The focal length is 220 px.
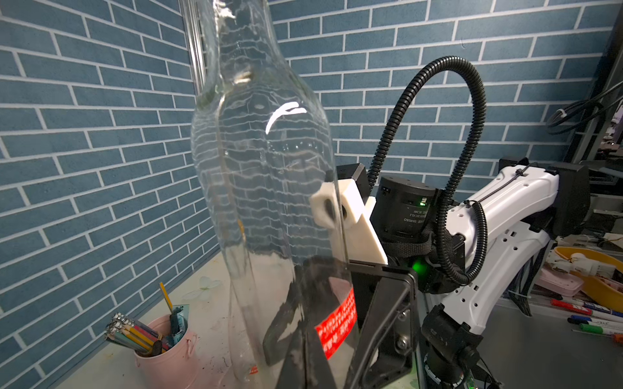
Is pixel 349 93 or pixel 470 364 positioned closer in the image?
pixel 470 364

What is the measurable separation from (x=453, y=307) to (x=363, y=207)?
366mm

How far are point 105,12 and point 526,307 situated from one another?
1252mm

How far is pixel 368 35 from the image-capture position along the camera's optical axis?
55.0 centimetres

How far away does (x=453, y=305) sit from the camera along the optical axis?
395 mm

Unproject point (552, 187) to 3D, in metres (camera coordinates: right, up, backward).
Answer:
(0.349, 0.029, -0.305)

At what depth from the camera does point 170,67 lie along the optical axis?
64.1cm

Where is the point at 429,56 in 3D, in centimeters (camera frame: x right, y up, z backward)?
(30.4, 34.5, -52.8)

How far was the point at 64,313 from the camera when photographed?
475 millimetres

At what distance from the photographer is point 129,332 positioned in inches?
14.49

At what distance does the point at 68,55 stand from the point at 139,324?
51.5 cm

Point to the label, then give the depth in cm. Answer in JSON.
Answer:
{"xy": [337, 319], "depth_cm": 11.1}

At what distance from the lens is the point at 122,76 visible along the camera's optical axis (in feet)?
1.728

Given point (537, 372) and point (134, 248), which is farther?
point (134, 248)

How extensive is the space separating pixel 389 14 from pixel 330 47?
0.494 feet

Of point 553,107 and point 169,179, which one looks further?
point 169,179

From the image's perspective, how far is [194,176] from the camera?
77.8cm

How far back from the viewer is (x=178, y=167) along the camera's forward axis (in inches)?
27.91
